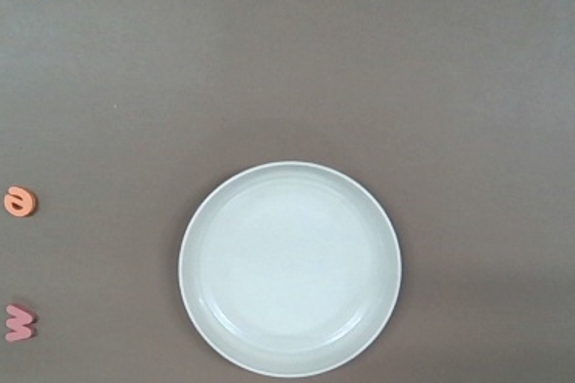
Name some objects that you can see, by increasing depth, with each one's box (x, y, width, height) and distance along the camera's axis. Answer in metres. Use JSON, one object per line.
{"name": "orange letter", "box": [5, 185, 32, 33], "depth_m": 0.528}
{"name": "white plate", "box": [179, 162, 223, 215], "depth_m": 0.551}

